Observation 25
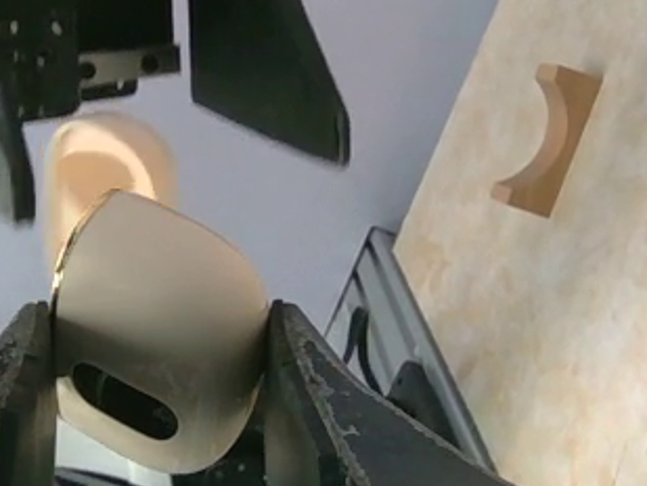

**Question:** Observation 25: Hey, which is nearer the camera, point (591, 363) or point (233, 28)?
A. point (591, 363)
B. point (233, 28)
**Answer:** B. point (233, 28)

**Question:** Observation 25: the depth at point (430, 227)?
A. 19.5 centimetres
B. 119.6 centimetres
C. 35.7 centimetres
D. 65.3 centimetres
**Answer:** D. 65.3 centimetres

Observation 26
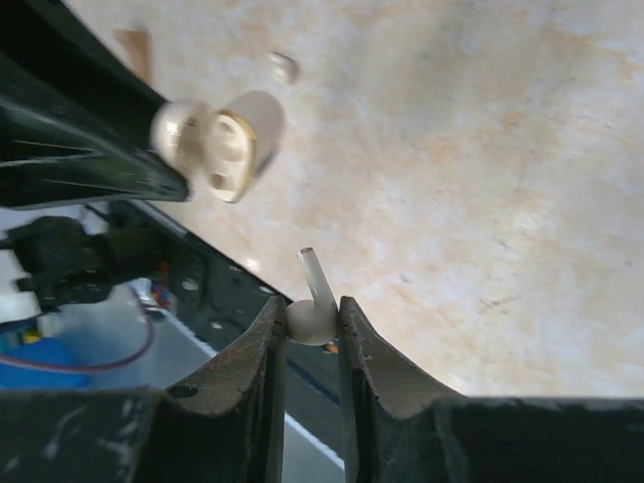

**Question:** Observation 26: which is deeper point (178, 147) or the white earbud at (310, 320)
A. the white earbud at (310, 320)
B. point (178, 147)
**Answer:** B. point (178, 147)

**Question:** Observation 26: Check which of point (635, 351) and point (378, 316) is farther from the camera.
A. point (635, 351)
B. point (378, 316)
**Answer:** B. point (378, 316)

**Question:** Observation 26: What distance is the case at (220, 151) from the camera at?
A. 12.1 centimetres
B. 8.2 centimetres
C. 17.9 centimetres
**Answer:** C. 17.9 centimetres

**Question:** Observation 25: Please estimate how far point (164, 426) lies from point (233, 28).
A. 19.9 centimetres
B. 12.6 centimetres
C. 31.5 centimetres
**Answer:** B. 12.6 centimetres

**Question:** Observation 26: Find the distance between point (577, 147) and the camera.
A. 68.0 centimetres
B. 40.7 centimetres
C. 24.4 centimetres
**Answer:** C. 24.4 centimetres

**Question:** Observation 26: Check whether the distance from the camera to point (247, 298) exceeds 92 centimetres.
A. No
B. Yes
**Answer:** A. No

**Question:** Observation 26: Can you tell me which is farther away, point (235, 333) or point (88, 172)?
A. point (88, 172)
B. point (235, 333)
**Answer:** B. point (235, 333)

